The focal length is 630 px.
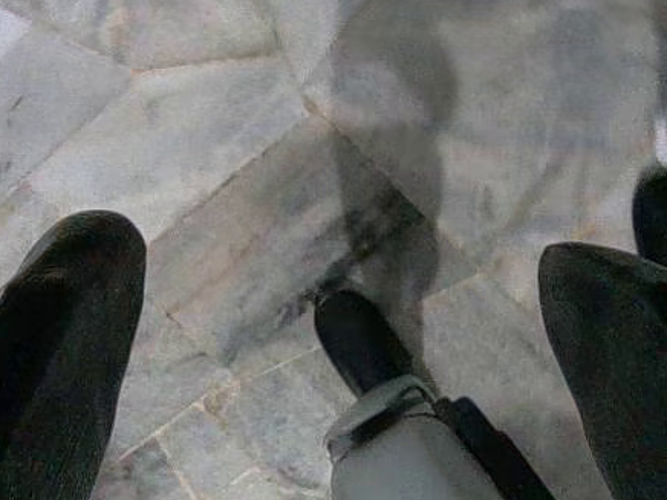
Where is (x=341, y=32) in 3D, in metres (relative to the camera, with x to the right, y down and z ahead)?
(0.009, -0.225, 0.630)

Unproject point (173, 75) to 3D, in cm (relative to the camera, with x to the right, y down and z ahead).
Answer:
(-16.8, -18.4, 63.8)

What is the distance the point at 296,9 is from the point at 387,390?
0.44 metres

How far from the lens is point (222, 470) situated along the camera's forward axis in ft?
2.14

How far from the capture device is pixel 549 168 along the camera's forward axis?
0.63 m

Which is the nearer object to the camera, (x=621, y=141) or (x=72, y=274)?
(x=72, y=274)

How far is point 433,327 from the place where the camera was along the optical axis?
0.64m

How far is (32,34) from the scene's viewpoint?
0.64 m

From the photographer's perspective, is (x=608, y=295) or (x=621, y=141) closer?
(x=608, y=295)

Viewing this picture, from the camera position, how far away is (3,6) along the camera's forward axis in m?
0.64

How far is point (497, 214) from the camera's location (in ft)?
2.09

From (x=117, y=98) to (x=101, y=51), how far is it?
54 millimetres

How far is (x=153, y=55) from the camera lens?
637mm

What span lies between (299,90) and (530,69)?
0.24 m

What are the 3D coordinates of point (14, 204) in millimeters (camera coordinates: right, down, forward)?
(-345, -49, 652)

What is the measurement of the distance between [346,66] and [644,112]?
0.989 ft

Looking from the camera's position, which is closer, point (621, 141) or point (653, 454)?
point (653, 454)

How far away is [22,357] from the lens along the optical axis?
0.210 feet

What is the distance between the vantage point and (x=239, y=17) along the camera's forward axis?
0.63m

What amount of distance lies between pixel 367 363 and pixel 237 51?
13.56 inches

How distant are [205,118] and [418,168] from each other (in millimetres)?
227
